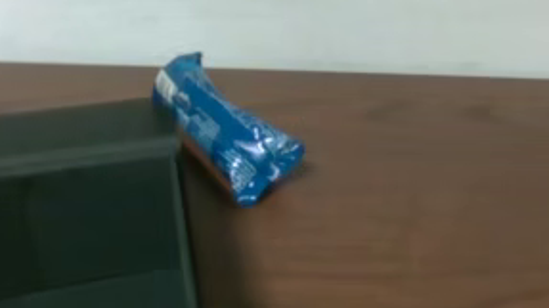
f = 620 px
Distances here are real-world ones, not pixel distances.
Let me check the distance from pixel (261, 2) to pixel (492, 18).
about 22 centimeters
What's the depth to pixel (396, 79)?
about 59 centimeters
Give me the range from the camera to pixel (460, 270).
about 35 centimeters
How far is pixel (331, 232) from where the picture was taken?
about 39 centimeters
